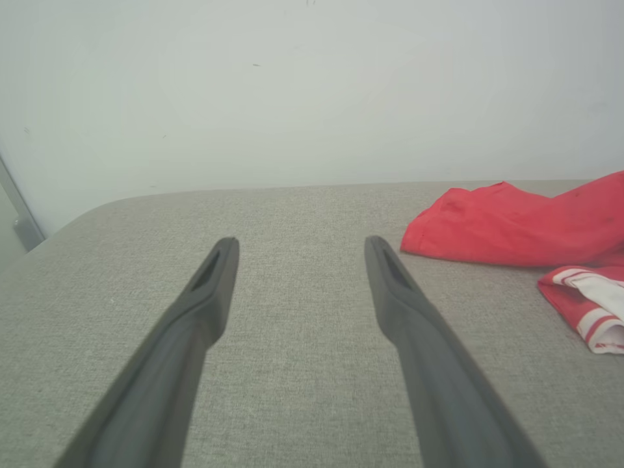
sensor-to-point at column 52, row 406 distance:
21cm.
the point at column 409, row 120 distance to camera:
61cm.
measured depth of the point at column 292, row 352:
23cm.
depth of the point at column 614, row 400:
18cm.
